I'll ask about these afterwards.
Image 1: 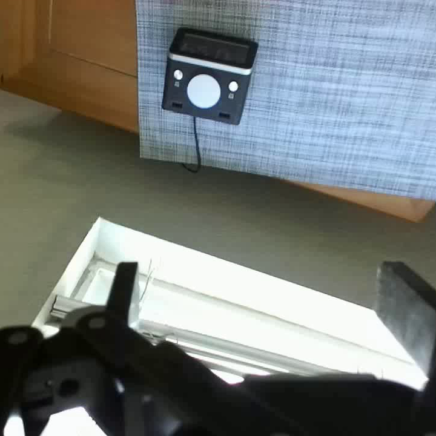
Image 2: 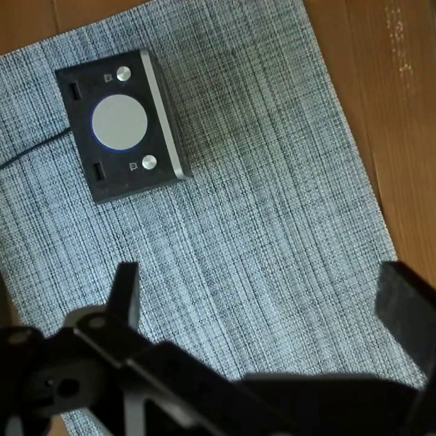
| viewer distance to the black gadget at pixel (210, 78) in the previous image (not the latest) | 510 mm |
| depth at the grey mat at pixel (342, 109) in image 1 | 562 mm |
